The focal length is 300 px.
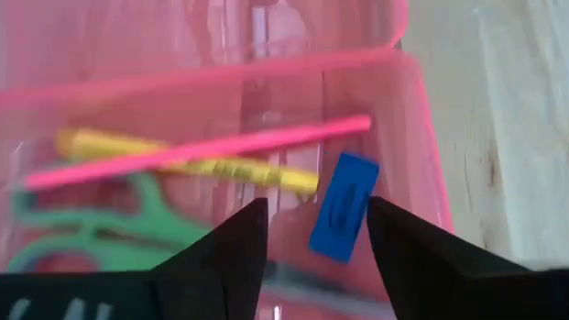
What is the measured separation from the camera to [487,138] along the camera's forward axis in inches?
5.51

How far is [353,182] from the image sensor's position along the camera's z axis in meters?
0.137

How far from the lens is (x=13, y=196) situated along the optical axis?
0.499ft

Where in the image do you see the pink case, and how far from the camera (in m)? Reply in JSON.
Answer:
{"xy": [418, 130], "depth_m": 0.144}

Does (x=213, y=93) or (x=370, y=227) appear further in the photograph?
(x=213, y=93)

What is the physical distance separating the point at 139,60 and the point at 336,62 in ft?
0.360

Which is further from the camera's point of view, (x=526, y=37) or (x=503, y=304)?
(x=526, y=37)

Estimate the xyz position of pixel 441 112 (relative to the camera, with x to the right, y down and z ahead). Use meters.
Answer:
(0.078, -0.024, 0.145)

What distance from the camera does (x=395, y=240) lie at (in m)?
0.082

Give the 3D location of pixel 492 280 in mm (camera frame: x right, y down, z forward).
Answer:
(35, 20, 49)

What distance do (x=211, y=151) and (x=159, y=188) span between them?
0.031m

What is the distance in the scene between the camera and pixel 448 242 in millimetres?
69

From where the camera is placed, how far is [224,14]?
16.9 centimetres

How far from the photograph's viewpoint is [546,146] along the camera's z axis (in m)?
0.137

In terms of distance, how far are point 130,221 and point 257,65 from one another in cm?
10.0

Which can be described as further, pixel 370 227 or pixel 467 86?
pixel 467 86

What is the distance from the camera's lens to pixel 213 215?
14.1cm

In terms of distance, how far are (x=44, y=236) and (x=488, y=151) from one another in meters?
0.217
